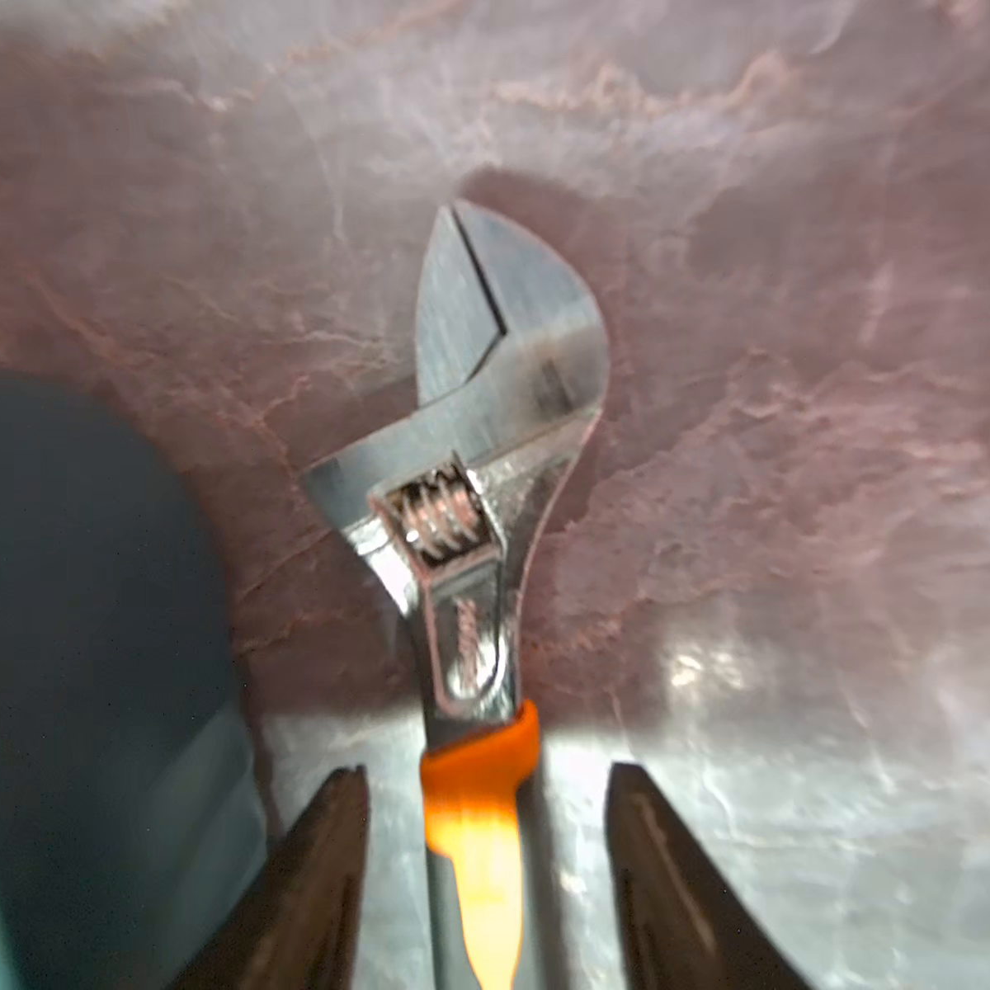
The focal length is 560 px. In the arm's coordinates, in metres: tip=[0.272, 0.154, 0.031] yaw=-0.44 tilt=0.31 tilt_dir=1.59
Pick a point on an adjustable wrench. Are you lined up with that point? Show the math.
Adjustable wrench: at (470, 480)
Going straight down, the gripper lands at: (488, 776)
Gap right in the picture ≈ -0.004 m
Gap up in the picture ≈ 0.051 m
Picture right, in the arm's axes = (cos(yaw), sin(yaw)) = (cos(-0.44), sin(-0.44)) = (0.905, -0.426)
Picture up, in the arm's axes = (-sin(yaw), cos(yaw)) = (0.426, 0.905)
Move = gap right × picture right + gap up × picture up = -0.004 × (0.905, -0.426) + 0.051 × (0.426, 0.905) = (0.018, 0.048) m
New position = tip + move = (0.272, 0.154) + (0.018, 0.048) = (0.290, 0.202) m
Distance to move = √(0.018² + 0.048²) = 0.051 m
Lined up (within 0.02 m)? 0.051 ≥ 0.02, so no
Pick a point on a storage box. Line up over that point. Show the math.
Storage box: at (41, 558)
Going straight down, the gripper lands at: (488, 776)
Gap right in the picture ≈ -0.051 m
Gap up in the picture ≈ 0.047 m
Picture right, in the arm's axes = (cos(yaw), sin(yaw)) = (cos(-0.44), sin(-0.44)) = (0.905, -0.426)
Picture up, in the arm's axes = (-sin(yaw), cos(yaw)) = (0.426, 0.905)
Move = gap right × picture right + gap up × picture up = -0.051 × (0.905, -0.426) + 0.047 × (0.426, 0.905) = (-0.026, 0.064) m
New position = tip + move = (0.272, 0.154) + (-0.026, 0.064) = (0.246, 0.218) m
Distance to move = √((-0.026)² + 0.064²) = 0.069 m
Lined up to begin with (within 0.02 m)? 0.069 ≥ 0.02, so no
